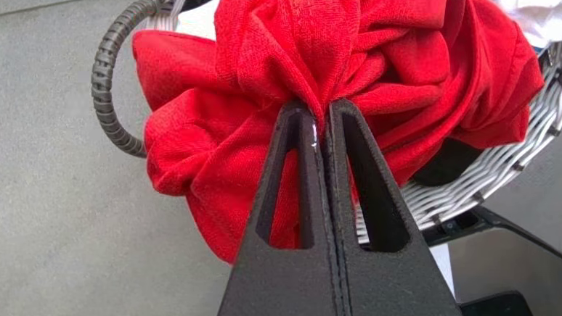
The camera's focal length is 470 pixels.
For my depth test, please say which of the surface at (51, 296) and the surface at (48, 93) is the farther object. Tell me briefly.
The surface at (51, 296) is further.
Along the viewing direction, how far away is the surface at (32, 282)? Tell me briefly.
About 784 millimetres.
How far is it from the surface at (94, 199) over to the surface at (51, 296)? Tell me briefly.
Just about 196 millimetres.
